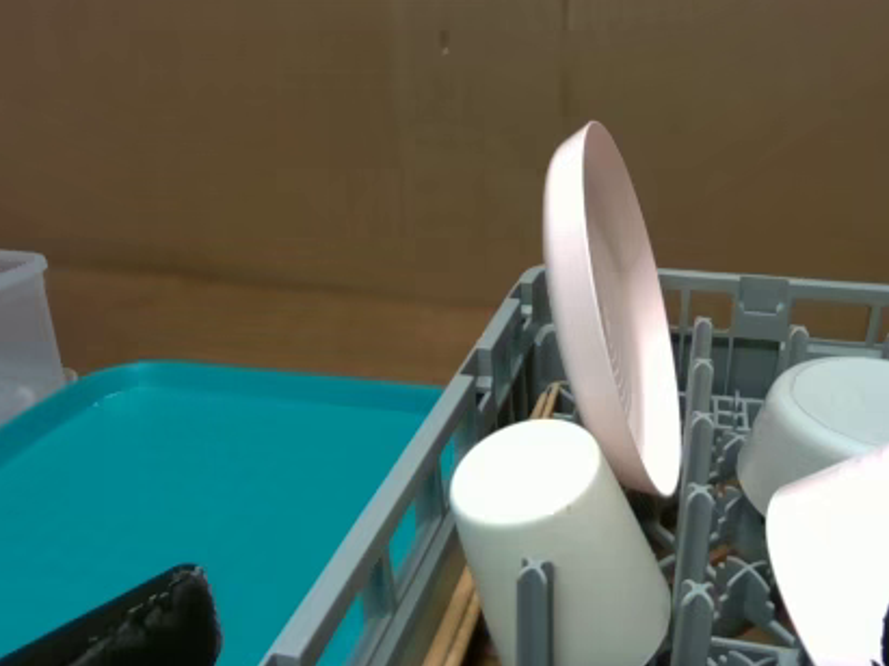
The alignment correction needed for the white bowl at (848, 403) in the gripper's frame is 13 centimeters right and 8 centimeters down.
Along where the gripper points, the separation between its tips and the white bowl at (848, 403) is 20 centimeters.
